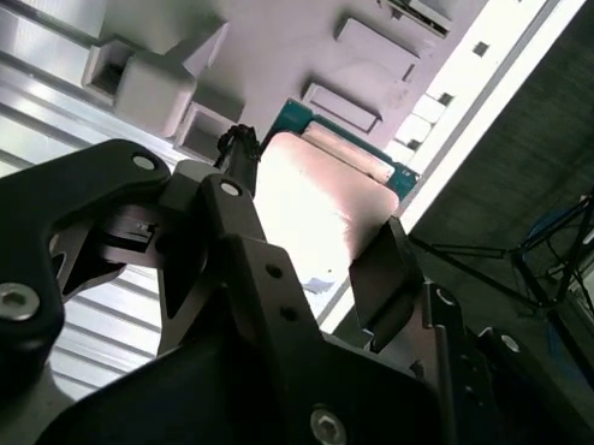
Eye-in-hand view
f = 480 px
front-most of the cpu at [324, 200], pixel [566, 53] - the cpu at [324, 200]
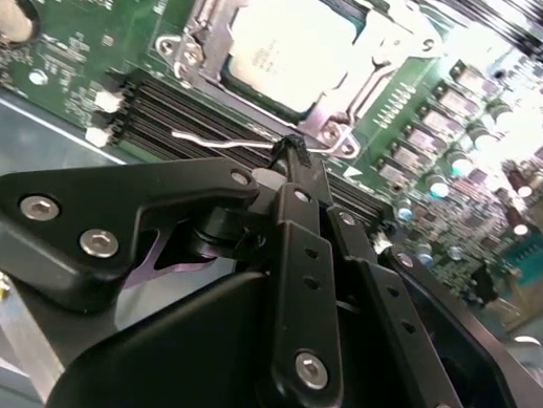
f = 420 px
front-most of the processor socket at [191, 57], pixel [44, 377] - pixel [44, 377]
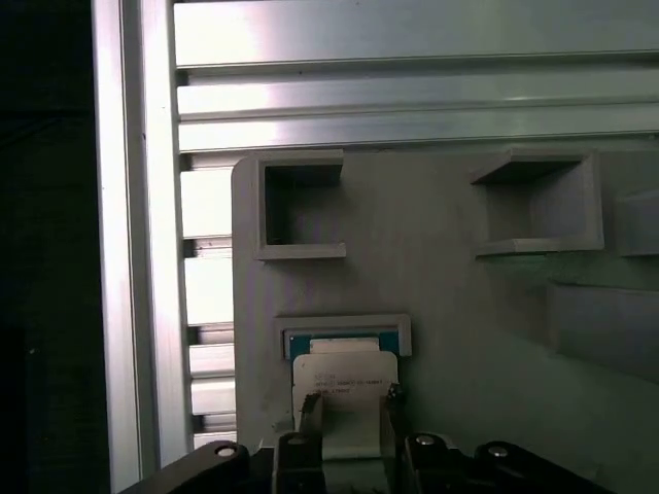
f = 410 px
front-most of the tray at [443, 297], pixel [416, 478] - pixel [416, 478]
